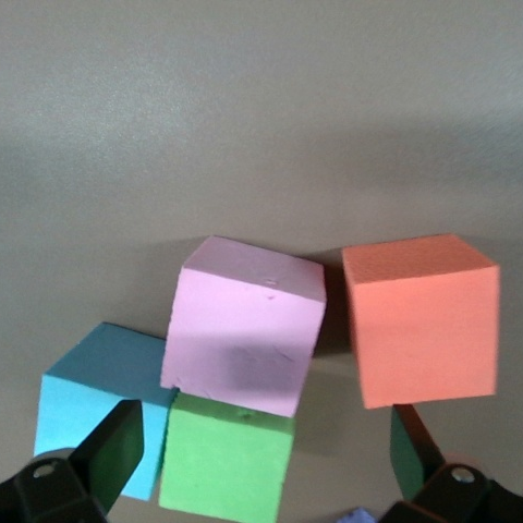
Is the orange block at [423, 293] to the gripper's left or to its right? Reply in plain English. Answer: To bring the tool in line with the orange block at [423, 293], nudge it right.
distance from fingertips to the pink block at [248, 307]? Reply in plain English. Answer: The separation between the fingertips and the pink block at [248, 307] measures 0.049 m.
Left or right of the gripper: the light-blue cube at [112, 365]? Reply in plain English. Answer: To line up with the light-blue cube at [112, 365], the gripper must shift left.
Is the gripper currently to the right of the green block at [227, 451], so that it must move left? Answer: Yes
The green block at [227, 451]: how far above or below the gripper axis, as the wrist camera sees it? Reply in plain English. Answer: In the gripper frame, the green block at [227, 451]'s up/down displacement from the approach line is 0.031 m down.
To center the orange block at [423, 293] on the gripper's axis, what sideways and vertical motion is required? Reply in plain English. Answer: To center the orange block at [423, 293] on the tool axis, the gripper moves 0.064 m right and 0.049 m up.
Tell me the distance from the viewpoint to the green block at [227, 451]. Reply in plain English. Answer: From the lens, the green block at [227, 451] is about 0.204 m away.
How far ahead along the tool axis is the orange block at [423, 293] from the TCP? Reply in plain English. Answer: Along where the gripper points, the separation between its tips and the orange block at [423, 293] is 0.017 m.
